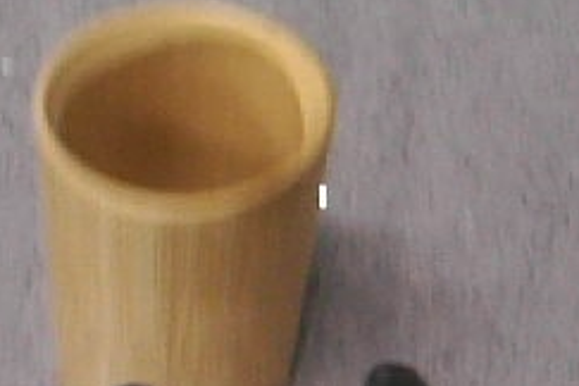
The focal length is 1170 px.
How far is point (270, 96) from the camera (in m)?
0.334
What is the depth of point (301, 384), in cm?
40.0
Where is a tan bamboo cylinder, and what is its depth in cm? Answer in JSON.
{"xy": [184, 113], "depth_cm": 35.3}
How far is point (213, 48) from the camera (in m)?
0.337
